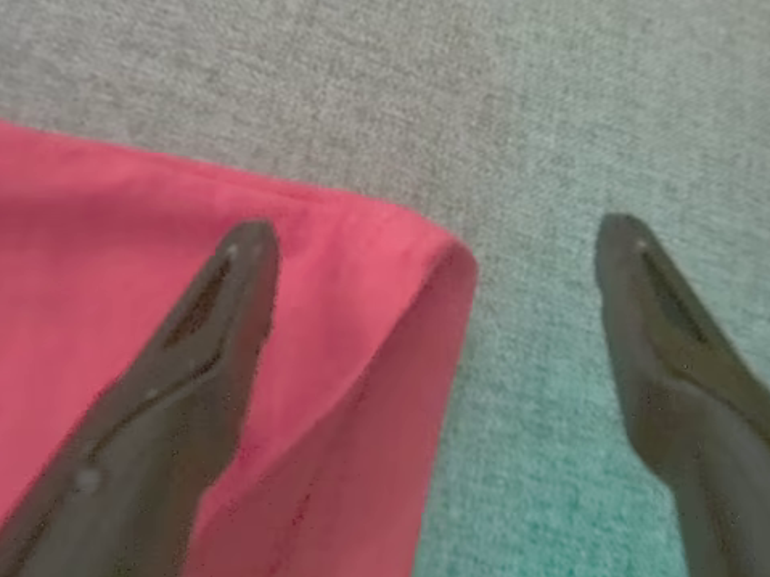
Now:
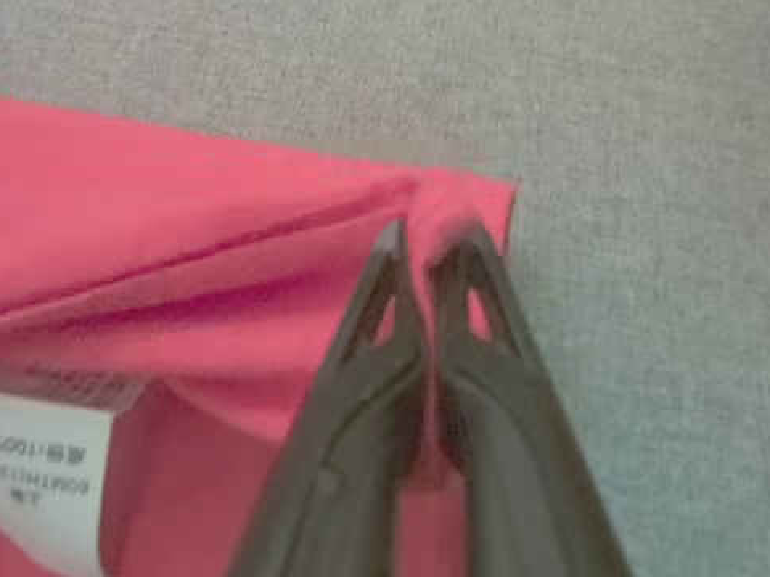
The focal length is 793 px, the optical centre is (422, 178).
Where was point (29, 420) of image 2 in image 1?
out of view
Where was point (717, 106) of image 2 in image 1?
hidden
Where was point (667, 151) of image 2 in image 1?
out of view
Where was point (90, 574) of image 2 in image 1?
out of view
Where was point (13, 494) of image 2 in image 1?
out of view
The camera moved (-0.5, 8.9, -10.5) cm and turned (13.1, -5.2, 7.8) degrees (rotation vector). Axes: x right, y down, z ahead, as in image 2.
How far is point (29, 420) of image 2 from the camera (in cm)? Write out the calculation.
In image 1: out of view, so can't triangulate
Depth by eye ≈ 11.7 cm
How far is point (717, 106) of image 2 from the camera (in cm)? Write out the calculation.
In image 1: hidden, so can't triangulate
Depth by eye ≈ 21.2 cm
